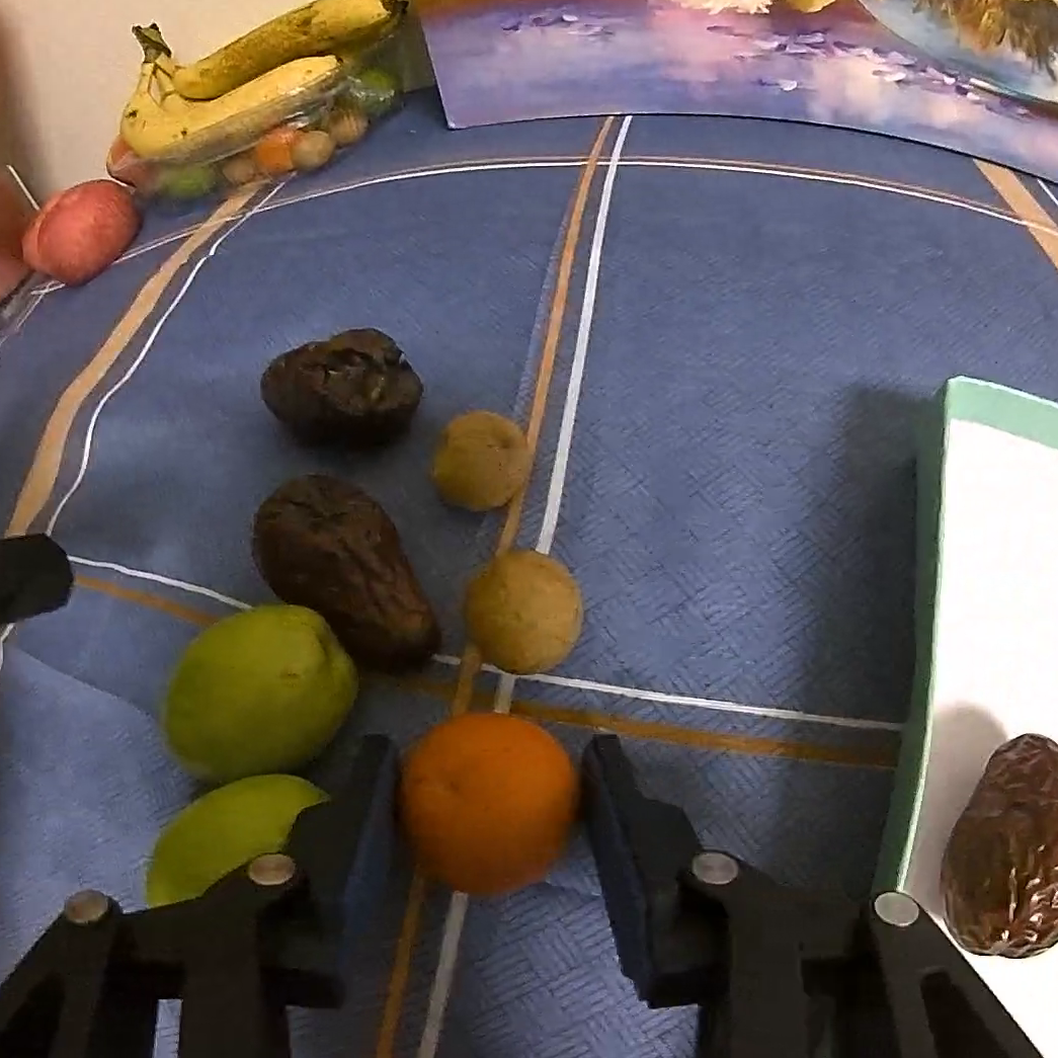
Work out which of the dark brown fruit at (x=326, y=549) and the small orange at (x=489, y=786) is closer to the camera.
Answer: The small orange
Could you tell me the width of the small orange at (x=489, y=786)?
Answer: 3.2 centimetres
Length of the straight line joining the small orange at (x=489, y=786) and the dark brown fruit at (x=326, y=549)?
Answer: 6.6 centimetres
